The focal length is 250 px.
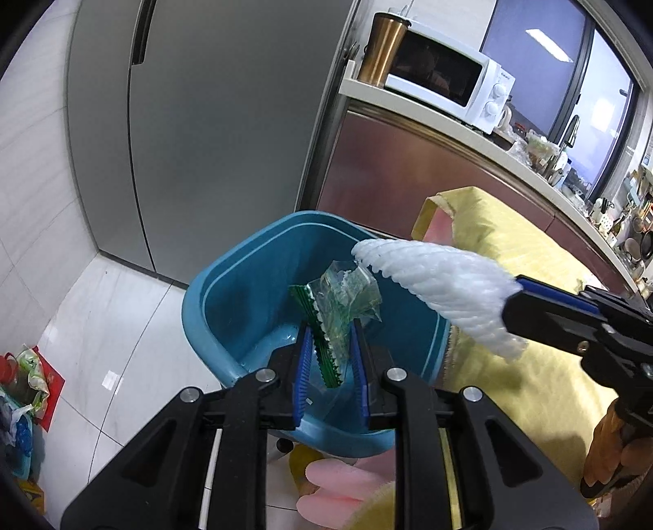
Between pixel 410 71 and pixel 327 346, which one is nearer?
pixel 327 346

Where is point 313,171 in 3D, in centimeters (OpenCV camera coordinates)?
(-4.1, -24.0, 62.0)

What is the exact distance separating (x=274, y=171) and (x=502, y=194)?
59.9 centimetres

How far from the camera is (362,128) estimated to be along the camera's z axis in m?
0.516

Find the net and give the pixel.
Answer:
[433, 281]

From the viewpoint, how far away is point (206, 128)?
45.3 cm

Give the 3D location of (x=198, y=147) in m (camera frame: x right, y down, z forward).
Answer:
(-0.304, -0.271, 0.485)

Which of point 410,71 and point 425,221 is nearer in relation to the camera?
point 425,221

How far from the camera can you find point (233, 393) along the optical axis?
0.066 metres

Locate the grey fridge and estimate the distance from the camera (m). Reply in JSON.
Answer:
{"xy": [212, 122], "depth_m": 0.444}

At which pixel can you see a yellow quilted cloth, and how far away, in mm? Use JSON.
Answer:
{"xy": [510, 253], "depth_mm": 228}

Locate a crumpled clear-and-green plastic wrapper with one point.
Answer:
[343,302]

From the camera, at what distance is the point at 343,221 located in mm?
268

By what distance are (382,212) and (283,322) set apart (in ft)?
1.410

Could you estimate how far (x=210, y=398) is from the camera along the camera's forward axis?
0.068 m

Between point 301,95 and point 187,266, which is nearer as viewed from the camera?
point 301,95

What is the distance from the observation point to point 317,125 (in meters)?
0.453

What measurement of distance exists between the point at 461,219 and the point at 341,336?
300 mm

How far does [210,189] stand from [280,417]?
61.9cm

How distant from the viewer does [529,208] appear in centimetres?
55.8

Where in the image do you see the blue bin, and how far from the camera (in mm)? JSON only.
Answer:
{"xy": [229, 326], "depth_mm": 233}

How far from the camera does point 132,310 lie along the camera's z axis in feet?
2.430
